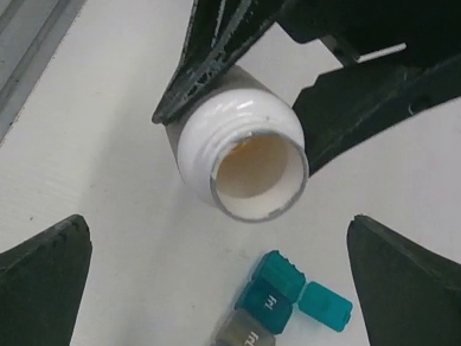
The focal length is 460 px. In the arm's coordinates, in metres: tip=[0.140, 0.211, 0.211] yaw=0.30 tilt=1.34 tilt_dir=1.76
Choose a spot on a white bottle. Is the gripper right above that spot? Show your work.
White bottle: pixel (237, 146)
Spot straight below the gripper: (92, 308)
Offset right in the picture ≈ 0.003 m
Offset up in the picture ≈ 0.027 m
Picture right, in the arm's axes = (cos(yaw), sin(yaw)) = (cos(0.30), sin(0.30)) = (0.955, 0.296)
Picture up, in the arm's axes = (-sin(yaw), cos(yaw)) = (-0.296, 0.955)
Move = offset right * picture right + offset up * picture up = 0.003 * (0.955, 0.296) + 0.027 * (-0.296, 0.955) = (-0.005, 0.027) m
Target = tip + move = (0.140, 0.211) + (-0.005, 0.027) = (0.135, 0.238) m
Length of the move = sqrt((-0.005)^2 + 0.027^2) = 0.027 m
Lined up (within 0.02 m)? 0.027 >= 0.02, so no
